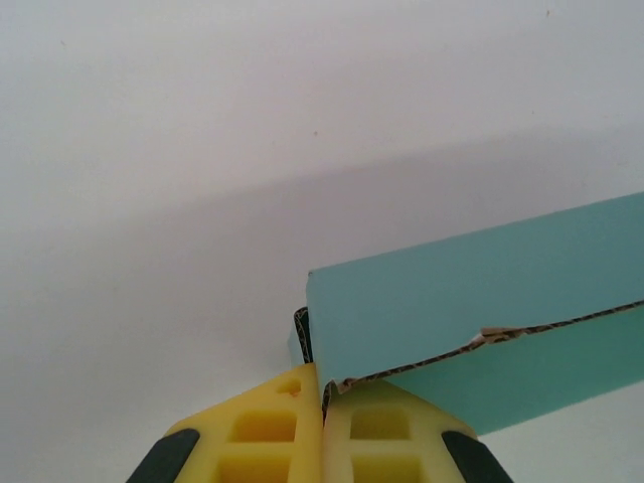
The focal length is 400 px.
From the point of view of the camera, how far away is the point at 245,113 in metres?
0.227

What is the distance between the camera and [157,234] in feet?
0.663

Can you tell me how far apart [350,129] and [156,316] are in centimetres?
14.5

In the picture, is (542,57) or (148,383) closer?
(148,383)

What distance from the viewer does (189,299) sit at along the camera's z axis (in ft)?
0.636

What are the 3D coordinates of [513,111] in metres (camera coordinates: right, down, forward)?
(0.120, -0.080, 0.241)

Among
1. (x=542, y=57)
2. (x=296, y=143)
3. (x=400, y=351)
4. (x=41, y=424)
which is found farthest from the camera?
(x=542, y=57)

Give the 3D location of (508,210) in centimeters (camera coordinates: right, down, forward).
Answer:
(10.7, -1.7, 22.1)

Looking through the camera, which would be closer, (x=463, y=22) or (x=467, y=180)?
(x=467, y=180)

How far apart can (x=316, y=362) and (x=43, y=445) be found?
0.539ft

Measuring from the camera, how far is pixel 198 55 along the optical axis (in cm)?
23.6

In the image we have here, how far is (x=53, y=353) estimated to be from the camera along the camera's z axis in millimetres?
182

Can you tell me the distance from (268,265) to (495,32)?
215mm

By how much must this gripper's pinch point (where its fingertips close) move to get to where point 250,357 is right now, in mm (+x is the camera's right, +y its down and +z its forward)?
(-35, 21, 95)

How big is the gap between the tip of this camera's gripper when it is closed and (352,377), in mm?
23

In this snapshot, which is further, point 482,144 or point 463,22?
point 463,22

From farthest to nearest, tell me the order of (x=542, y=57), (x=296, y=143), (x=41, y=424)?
(x=542, y=57), (x=296, y=143), (x=41, y=424)

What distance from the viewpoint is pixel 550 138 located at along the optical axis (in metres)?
0.237

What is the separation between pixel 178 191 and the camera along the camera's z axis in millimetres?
210

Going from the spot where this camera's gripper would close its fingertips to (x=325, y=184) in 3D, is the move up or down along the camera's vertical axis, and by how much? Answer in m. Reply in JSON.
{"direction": "up", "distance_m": 0.066}

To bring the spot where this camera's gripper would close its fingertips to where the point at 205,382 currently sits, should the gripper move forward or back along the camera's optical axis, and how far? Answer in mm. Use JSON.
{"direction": "forward", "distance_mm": 90}

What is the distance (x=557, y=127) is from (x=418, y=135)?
9.0cm

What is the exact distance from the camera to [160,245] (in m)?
0.201

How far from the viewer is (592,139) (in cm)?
23.9

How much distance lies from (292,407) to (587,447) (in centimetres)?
18.9

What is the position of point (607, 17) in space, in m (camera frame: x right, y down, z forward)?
(0.199, -0.154, 0.269)

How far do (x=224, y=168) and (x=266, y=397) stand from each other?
162 mm
